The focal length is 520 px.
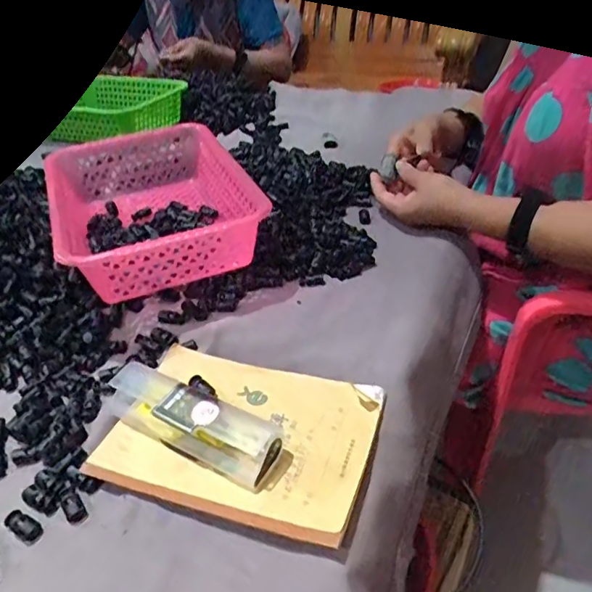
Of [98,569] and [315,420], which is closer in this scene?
[98,569]

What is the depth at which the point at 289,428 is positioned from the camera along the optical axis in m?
0.427

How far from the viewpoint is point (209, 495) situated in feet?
1.250

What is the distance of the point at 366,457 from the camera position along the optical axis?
0.394 metres

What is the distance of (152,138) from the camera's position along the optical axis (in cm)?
71.6

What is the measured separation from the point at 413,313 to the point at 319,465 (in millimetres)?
204

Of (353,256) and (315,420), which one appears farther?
(353,256)

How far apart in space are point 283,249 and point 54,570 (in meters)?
0.372

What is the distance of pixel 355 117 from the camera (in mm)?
871

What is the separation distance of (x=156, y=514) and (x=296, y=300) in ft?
0.827

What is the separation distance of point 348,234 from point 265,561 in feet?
1.224

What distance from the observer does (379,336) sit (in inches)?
19.92

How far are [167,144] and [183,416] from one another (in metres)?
0.453

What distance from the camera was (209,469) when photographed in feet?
1.296

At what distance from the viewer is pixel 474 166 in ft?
2.538

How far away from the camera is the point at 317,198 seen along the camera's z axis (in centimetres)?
66.6

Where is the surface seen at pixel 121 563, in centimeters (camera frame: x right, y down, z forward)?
(-11.9, 18.2, 35.4)

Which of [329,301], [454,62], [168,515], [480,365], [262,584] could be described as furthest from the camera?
[454,62]

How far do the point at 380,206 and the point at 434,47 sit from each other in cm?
94.2

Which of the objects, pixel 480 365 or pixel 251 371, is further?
pixel 480 365

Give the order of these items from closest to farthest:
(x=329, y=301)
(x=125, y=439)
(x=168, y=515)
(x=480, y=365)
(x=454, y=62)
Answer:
(x=168, y=515)
(x=125, y=439)
(x=329, y=301)
(x=480, y=365)
(x=454, y=62)

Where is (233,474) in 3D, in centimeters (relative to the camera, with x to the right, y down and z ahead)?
(-4.7, 13.3, 38.8)

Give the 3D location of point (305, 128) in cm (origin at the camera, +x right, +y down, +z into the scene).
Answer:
(1.9, -32.8, 101.9)
